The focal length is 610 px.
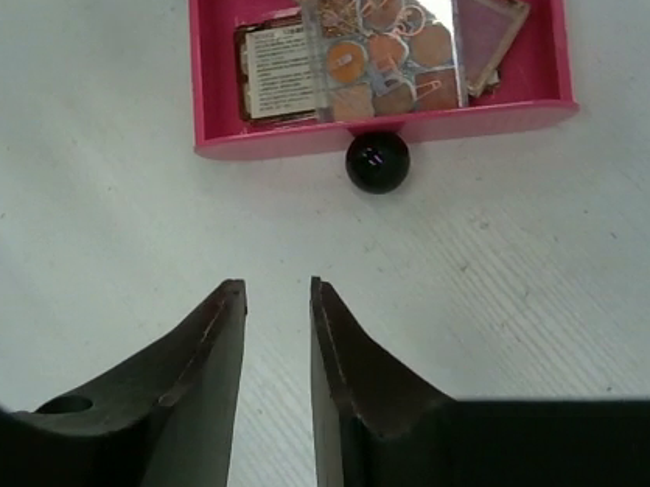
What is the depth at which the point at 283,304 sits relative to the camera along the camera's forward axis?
0.312 metres

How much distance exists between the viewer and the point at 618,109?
0.951 ft

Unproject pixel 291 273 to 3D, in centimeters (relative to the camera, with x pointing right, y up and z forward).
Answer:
(-1.7, -1.5, 31.3)

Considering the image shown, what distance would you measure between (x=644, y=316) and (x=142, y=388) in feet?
0.844

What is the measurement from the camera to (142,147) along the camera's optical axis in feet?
1.114

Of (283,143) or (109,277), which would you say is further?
(109,277)

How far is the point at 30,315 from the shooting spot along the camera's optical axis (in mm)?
341

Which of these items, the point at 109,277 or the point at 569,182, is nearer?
the point at 569,182

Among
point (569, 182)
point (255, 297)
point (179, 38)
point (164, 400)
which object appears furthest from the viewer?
point (179, 38)

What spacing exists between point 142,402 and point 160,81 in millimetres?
297

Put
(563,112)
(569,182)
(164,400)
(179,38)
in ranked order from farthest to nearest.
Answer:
(179,38) > (569,182) > (563,112) > (164,400)

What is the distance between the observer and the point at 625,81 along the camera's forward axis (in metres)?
0.290

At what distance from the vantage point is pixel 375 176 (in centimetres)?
28.0

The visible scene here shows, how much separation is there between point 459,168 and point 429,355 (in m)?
0.092

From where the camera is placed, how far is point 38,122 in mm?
356

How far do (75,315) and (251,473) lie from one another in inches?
5.14

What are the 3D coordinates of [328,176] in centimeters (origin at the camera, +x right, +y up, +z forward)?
(0.2, 3.5, 31.5)

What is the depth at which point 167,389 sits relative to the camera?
8.2 cm

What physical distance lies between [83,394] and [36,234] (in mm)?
301

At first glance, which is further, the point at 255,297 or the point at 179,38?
the point at 179,38

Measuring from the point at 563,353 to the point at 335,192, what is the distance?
13.3 cm

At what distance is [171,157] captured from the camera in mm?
335

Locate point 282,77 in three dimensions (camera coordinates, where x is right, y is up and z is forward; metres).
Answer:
(-0.022, 0.084, 0.304)
